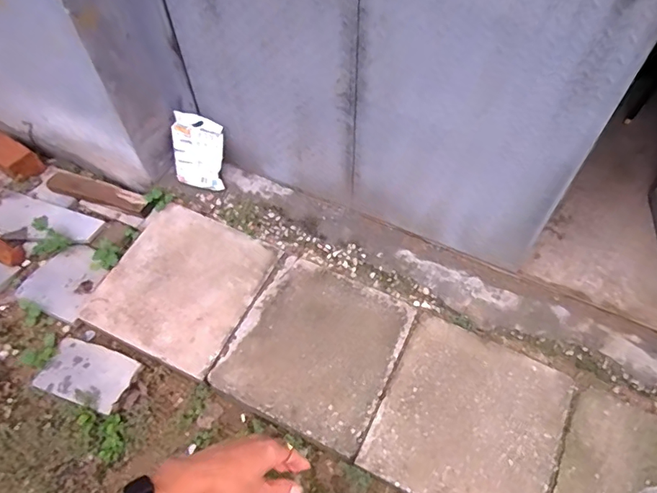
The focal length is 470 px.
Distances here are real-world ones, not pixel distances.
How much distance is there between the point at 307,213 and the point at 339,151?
31.0 cm

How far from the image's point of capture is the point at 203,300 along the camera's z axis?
1590 mm

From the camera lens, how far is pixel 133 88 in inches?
59.00

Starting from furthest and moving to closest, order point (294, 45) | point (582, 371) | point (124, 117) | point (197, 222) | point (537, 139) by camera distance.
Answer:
point (197, 222) > point (124, 117) > point (582, 371) > point (294, 45) > point (537, 139)

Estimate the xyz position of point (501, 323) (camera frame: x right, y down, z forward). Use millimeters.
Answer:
(563, 252, 1486)

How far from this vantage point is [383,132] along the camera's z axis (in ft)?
4.44

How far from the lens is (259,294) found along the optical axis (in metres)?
1.59

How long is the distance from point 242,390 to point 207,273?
17.63 inches

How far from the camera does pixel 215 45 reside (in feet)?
4.42

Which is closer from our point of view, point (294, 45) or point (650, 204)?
point (294, 45)

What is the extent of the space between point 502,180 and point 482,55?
1.293 feet

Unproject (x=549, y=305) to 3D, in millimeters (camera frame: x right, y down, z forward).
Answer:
(725, 195, 1488)

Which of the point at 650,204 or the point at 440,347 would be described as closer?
the point at 440,347

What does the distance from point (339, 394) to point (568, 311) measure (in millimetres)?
781

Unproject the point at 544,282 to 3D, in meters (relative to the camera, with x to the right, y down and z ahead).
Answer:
(0.734, 0.121, 1.542)

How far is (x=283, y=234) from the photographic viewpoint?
171.7cm

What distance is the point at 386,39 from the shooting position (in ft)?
3.59

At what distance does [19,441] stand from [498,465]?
1407 millimetres

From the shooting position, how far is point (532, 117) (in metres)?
1.07

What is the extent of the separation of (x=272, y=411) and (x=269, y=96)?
0.94m

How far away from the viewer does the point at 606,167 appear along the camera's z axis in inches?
74.22

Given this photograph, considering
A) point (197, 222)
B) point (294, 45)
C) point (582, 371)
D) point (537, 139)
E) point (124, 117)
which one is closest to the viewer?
point (537, 139)
